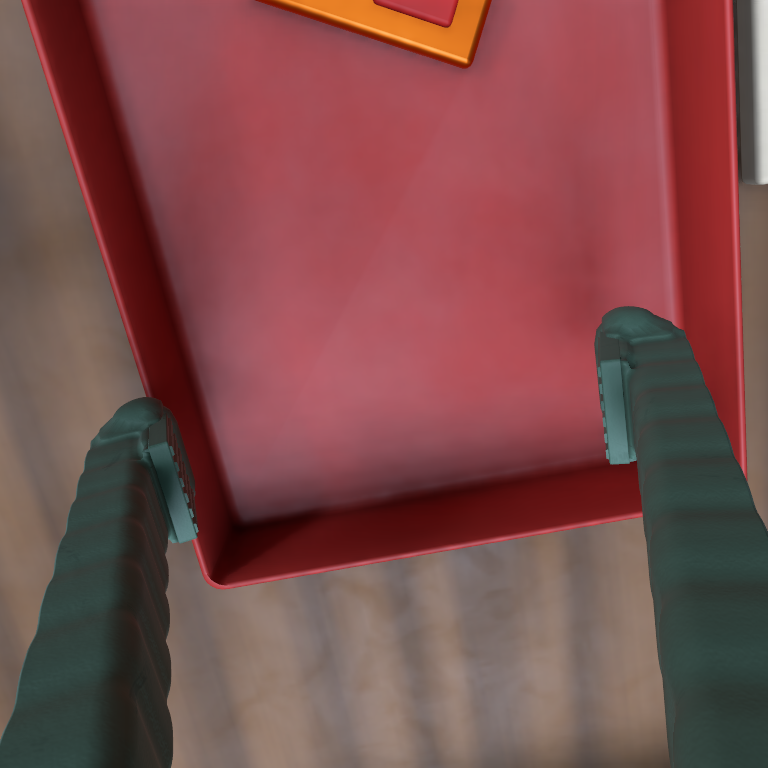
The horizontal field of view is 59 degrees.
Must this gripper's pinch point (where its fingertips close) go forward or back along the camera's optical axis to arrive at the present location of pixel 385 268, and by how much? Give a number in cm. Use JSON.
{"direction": "forward", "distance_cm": 4.9}

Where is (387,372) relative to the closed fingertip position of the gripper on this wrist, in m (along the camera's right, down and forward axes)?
(0.000, -0.013, 0.063)

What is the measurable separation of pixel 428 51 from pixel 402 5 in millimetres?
18

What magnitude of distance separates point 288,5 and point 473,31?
0.224 ft

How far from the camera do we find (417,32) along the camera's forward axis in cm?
24.8

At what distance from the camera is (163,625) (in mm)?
149

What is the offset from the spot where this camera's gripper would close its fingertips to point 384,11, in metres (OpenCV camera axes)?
(-0.001, -0.144, 0.012)

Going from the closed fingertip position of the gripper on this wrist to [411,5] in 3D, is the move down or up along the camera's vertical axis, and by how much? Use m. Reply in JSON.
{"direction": "up", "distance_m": 0.144}

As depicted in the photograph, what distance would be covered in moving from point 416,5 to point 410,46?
0.01 metres

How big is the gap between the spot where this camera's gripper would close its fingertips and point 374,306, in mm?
68

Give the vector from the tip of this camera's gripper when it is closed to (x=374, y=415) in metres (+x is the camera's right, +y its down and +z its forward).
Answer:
(-0.006, 0.006, 0.069)

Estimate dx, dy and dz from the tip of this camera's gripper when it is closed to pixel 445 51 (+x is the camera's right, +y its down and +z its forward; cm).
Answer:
(2.1, -13.2, 1.6)

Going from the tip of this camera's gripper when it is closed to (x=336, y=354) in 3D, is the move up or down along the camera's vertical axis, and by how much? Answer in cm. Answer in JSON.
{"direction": "up", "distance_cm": 2.1}

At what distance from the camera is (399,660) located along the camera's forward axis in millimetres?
347

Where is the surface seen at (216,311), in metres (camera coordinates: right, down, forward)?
(-0.072, -0.031, 0.288)

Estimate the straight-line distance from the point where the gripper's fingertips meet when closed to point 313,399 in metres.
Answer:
0.07

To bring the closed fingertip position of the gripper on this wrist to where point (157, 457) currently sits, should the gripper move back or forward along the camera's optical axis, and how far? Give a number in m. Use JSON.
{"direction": "back", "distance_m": 0.040}

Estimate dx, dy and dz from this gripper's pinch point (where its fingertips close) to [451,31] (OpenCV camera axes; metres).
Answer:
(0.023, -0.138, 0.014)

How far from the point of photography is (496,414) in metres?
0.30

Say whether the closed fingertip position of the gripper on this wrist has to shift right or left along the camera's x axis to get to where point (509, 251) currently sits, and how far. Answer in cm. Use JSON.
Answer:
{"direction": "right", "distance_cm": 5.1}
